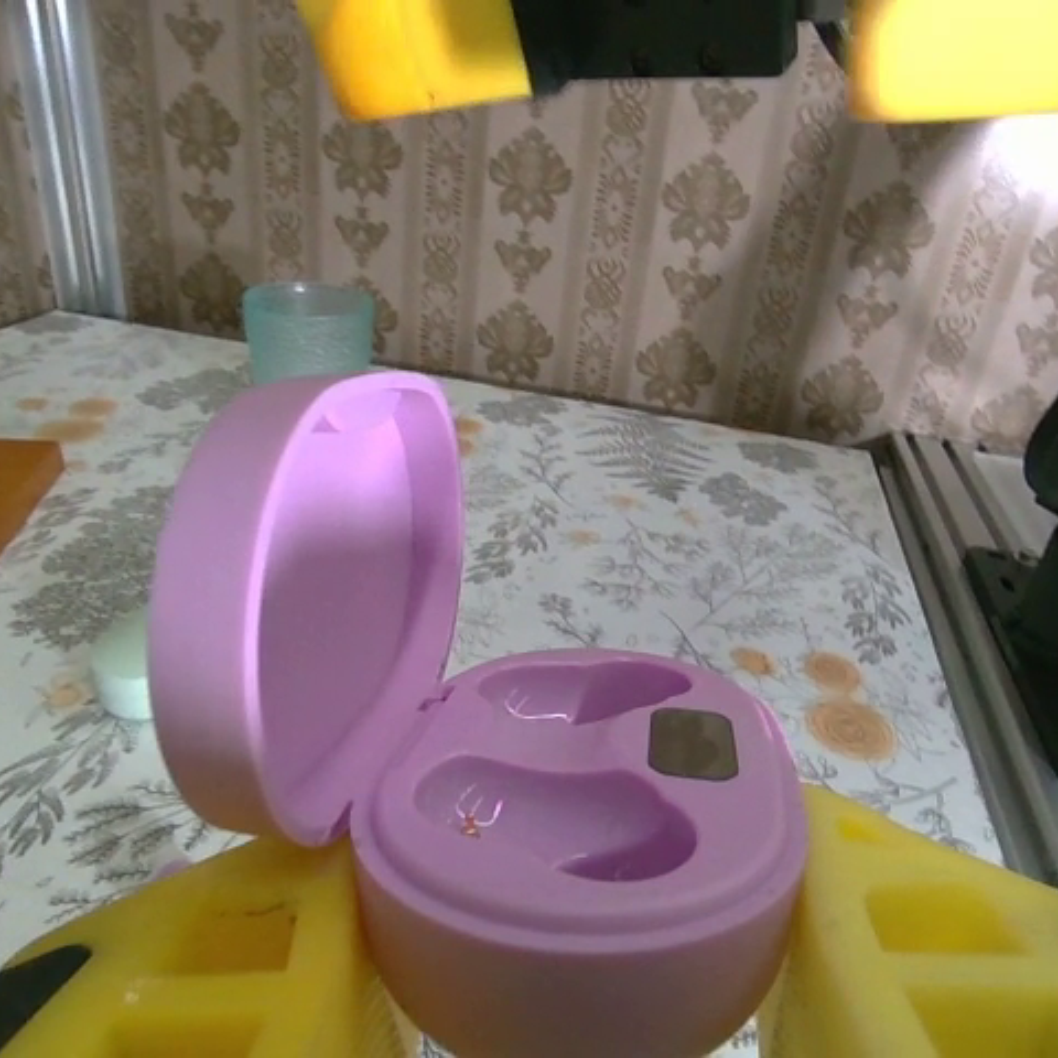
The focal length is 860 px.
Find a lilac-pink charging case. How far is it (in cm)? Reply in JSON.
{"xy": [574, 821], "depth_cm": 7.7}
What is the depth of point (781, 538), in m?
0.529
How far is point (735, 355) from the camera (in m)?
0.719
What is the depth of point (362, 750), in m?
0.085
